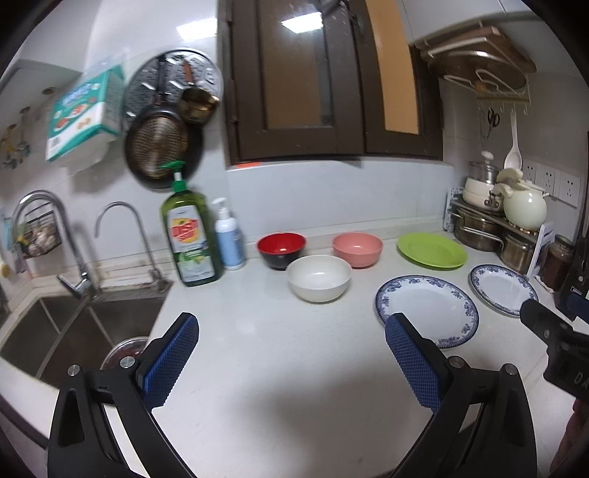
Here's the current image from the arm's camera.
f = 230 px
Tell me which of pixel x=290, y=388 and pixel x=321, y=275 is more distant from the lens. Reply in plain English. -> Pixel x=321, y=275 is the more distant one.
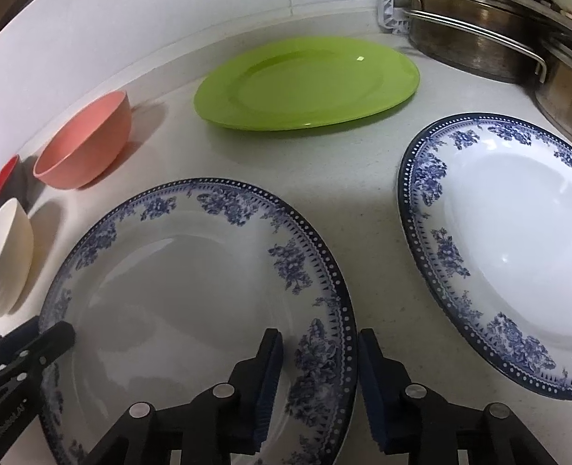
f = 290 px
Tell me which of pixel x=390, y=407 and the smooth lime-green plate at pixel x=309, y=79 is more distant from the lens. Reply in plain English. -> The smooth lime-green plate at pixel x=309, y=79 is the more distant one.
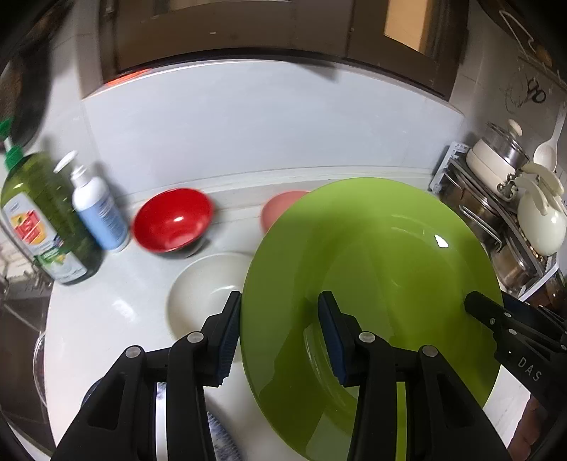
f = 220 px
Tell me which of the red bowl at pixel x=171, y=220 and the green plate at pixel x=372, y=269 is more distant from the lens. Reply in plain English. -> The red bowl is the more distant one.
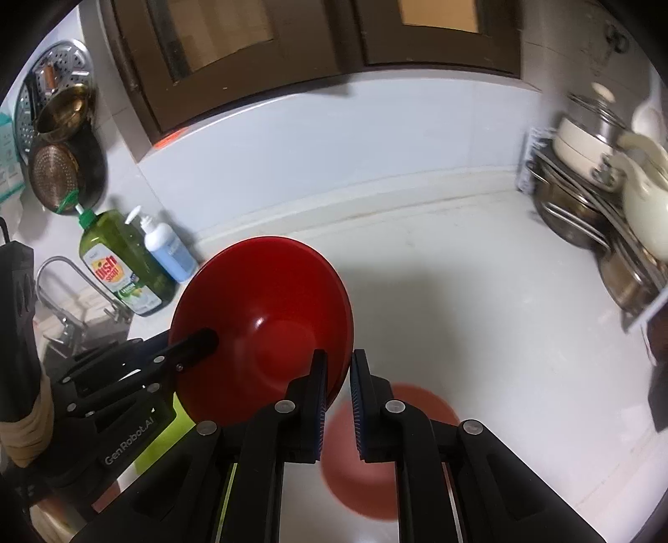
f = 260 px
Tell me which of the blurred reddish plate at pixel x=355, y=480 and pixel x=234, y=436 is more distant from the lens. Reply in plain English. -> The blurred reddish plate at pixel x=355, y=480 is the more distant one.
